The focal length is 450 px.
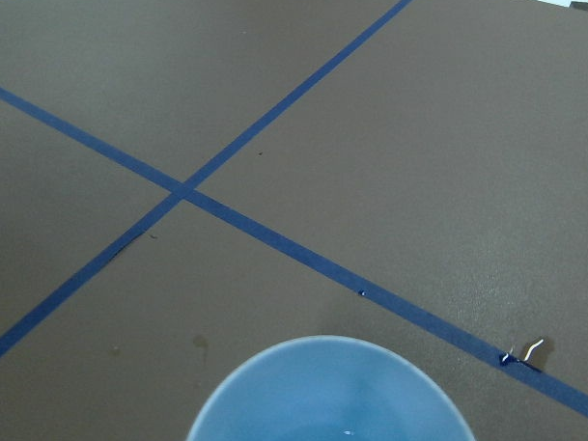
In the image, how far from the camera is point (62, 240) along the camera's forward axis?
0.268 metres

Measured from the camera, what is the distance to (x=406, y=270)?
0.809 ft

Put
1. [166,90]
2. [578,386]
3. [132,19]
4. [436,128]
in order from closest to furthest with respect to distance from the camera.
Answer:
[578,386] < [436,128] < [166,90] < [132,19]

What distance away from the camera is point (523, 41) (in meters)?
0.402

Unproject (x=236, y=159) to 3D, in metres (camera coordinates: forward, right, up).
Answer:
(0.311, -0.040, 0.043)

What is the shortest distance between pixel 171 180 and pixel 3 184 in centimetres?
11.5

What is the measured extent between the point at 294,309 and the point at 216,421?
4.24 inches

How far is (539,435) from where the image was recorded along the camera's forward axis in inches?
7.50

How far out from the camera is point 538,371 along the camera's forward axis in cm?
20.8

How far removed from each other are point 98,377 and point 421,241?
18.5cm

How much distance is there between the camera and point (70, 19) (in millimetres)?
457

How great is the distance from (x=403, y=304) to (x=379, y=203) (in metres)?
0.072

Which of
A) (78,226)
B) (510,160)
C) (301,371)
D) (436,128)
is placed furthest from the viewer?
(436,128)

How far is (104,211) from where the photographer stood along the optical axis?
28.3 cm

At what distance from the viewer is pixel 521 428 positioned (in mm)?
192

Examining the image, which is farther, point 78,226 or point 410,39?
point 410,39

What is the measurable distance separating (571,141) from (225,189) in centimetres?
24.3

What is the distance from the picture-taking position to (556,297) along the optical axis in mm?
233

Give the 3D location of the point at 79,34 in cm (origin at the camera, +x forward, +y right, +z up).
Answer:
(43.7, -21.1, 18.4)

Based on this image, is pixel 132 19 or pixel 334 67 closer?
pixel 334 67

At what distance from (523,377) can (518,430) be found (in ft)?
0.082

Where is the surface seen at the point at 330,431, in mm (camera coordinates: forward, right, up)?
(171, 14, -81)

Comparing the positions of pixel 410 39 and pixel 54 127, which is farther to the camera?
pixel 410 39
